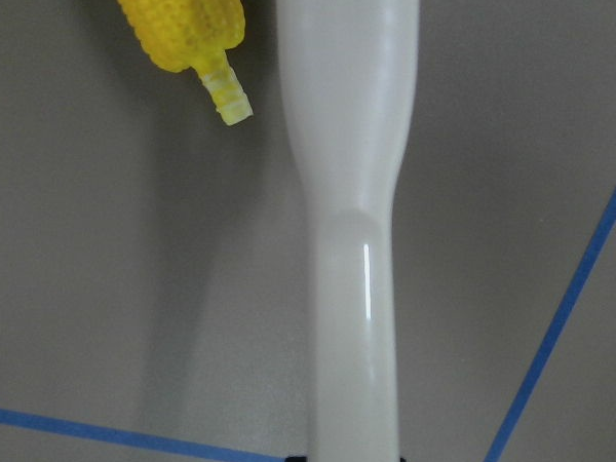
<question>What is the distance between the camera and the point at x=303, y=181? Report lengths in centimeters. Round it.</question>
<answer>12cm.</answer>
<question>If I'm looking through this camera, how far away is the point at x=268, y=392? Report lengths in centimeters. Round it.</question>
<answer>The point at x=268, y=392 sits about 29cm away.</answer>
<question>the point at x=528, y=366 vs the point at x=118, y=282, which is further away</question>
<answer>The point at x=528, y=366 sits farther back.</answer>
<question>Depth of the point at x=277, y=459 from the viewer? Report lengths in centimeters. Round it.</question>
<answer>Close to 30cm.</answer>
